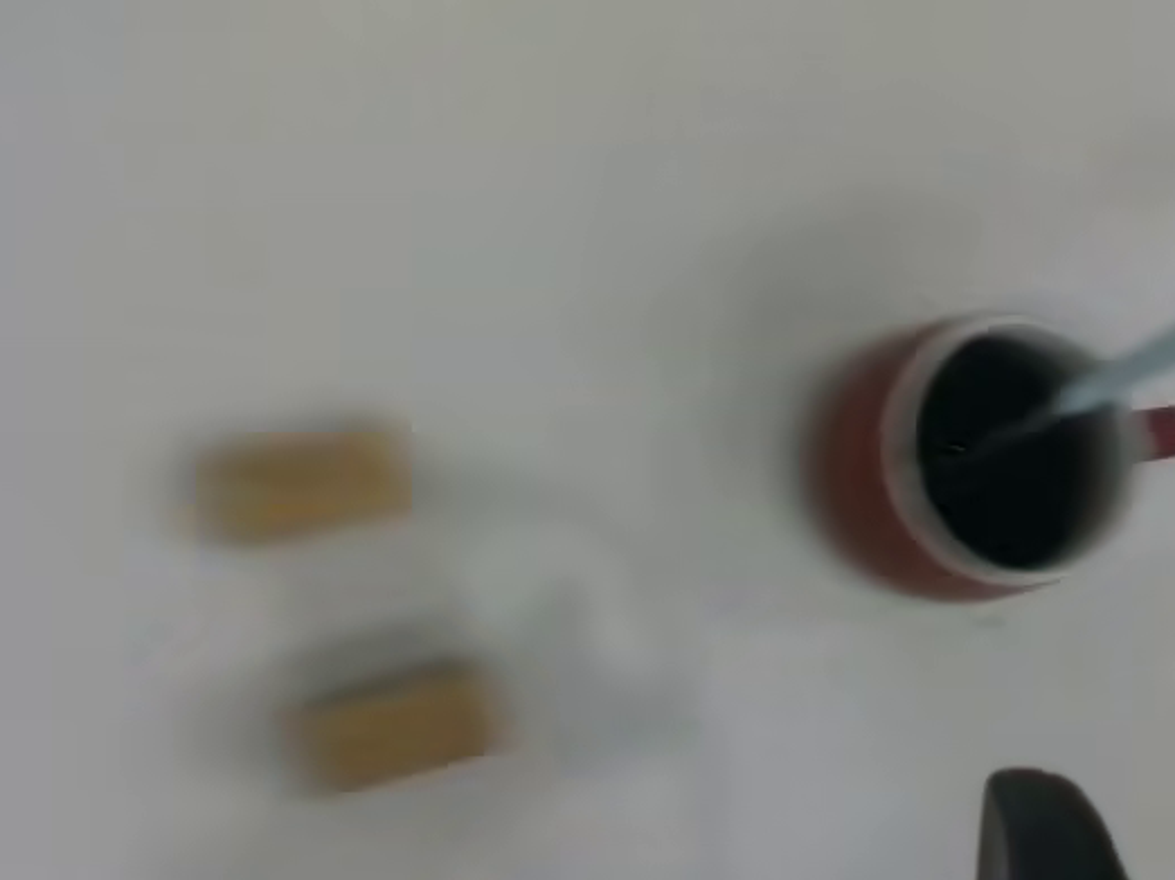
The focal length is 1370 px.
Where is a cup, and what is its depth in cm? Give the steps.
Pixel: (942, 534)
Endpoints: (914, 592), (1064, 335)
Size in pixels = √((1064 - 914)² + (592 - 335)²) = 298 px
Actual size ≈ 10.0 cm
Distance = focal length · actual size / size in pixels = 1370 · 10.0 / 298 = 46.0 cm
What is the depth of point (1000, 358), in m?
0.443
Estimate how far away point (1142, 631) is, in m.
0.524
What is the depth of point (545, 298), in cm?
47.7
